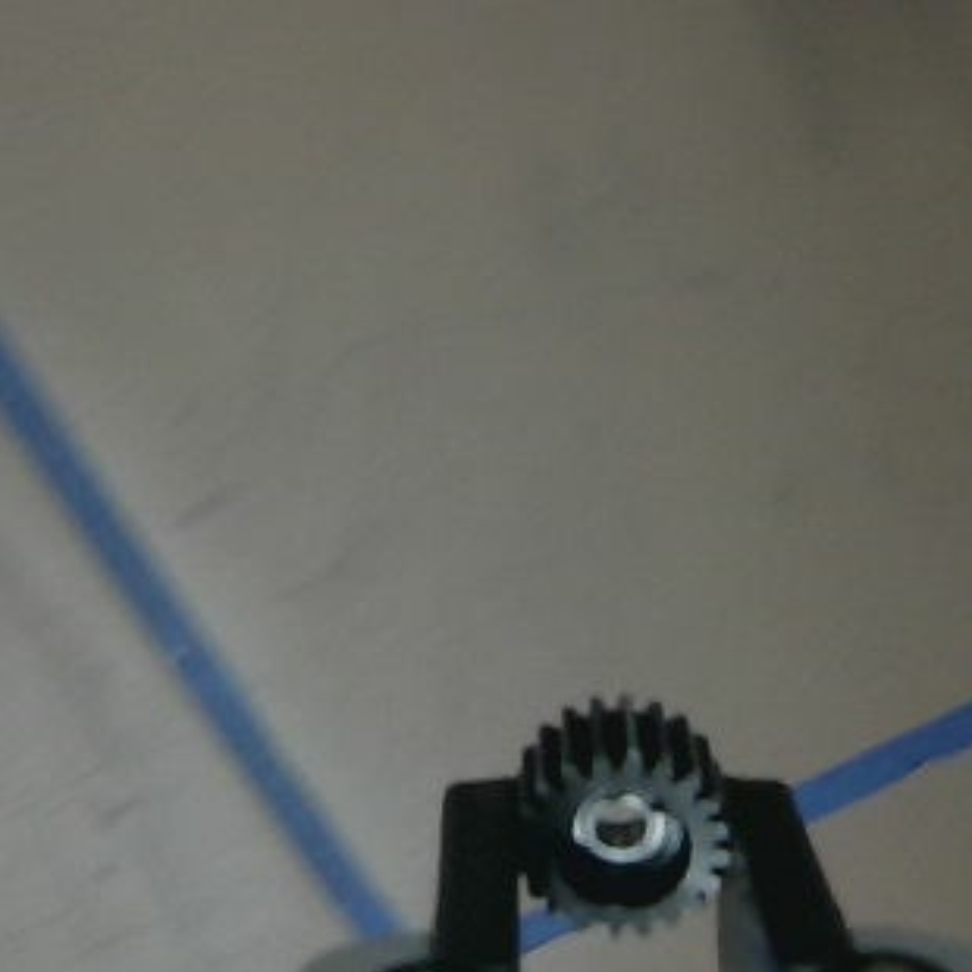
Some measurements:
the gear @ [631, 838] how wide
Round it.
Approximately 0.02 meters.
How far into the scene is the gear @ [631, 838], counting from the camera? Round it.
Approximately 0.14 meters.
